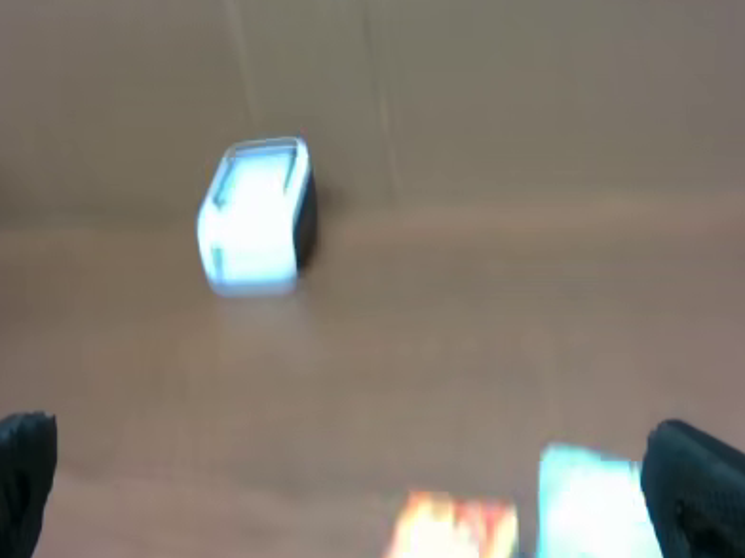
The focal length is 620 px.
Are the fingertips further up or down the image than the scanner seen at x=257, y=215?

The fingertips are further down in the image.

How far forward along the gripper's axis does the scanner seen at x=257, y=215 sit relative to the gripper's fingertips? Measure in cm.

The scanner seen at x=257, y=215 is 41.6 cm ahead.

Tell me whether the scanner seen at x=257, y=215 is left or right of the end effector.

Should be left.

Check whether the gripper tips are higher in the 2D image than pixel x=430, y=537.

Yes.

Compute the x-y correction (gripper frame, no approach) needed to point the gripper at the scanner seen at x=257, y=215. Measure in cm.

Shift 8.5 cm left and 14.4 cm down.

